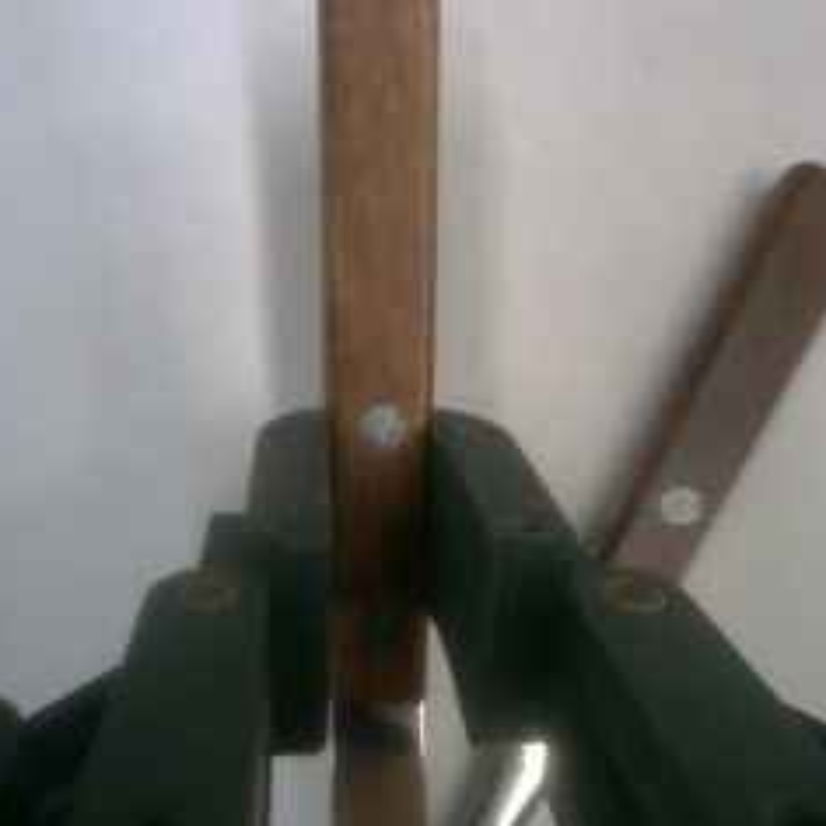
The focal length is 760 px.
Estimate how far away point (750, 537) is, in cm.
13.1
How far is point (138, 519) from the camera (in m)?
0.128
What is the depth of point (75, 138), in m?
0.131
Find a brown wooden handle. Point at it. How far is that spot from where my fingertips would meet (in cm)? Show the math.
Where the fingertips would meet: pixel (370, 464), depth ≈ 11.2 cm
Brown wooden handle: pixel (824, 208), depth ≈ 12.3 cm
Forward = object depth − fingertip depth = 12.3 − 11.2 = 1.1 cm
Right of the fingertips ≈ 7.5 cm
Down from the fingertips ≈ -4.1 cm
Distance = √(forward² + right² + down²) = √(1.1² + 7.5² + (-4.1)²) = 8.6 cm
